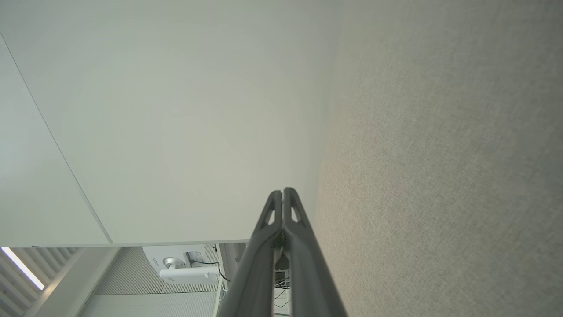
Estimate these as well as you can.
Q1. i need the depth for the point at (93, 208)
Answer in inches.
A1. 33.9 inches

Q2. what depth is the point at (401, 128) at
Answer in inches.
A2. 7.6 inches

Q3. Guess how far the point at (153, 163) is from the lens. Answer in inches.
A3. 31.1 inches

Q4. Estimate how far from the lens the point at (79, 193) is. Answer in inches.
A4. 32.0 inches

